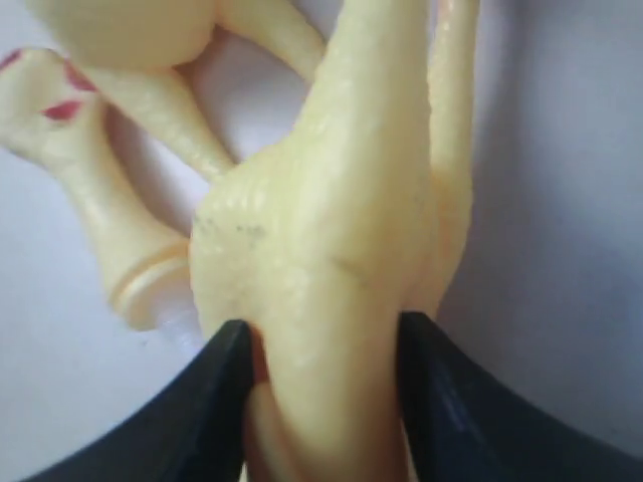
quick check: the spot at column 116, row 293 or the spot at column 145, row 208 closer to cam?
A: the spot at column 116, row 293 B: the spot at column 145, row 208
A: the spot at column 116, row 293
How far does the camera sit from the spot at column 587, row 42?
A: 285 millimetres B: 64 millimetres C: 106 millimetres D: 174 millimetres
D: 174 millimetres
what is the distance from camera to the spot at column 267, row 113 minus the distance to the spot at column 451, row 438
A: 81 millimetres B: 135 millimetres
B: 135 millimetres
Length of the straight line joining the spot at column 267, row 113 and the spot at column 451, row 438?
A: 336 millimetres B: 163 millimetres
B: 163 millimetres
